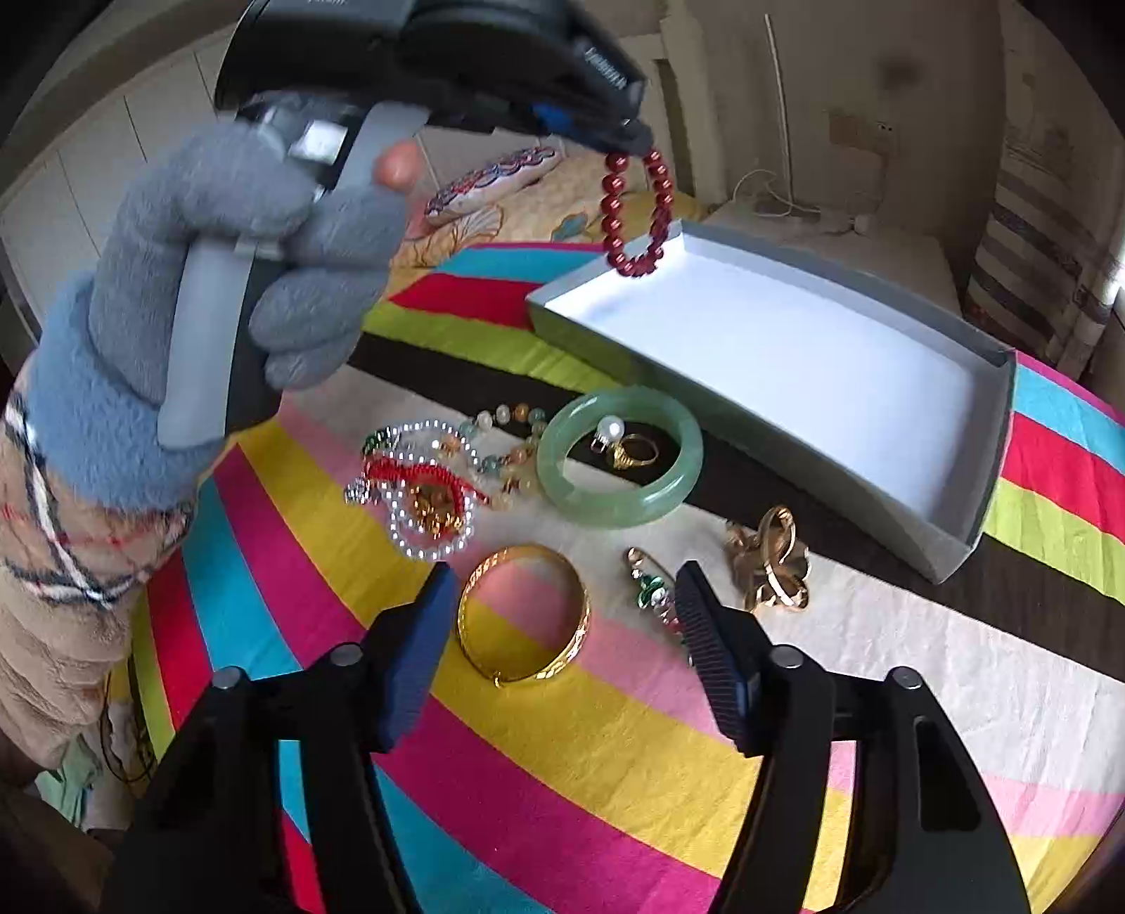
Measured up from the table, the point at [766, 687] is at 8 centimetres.
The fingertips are 4 centimetres off the table.
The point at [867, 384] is 0 centimetres above the table.
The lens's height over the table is 16 centimetres.
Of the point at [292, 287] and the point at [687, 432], the point at [292, 287] is higher.
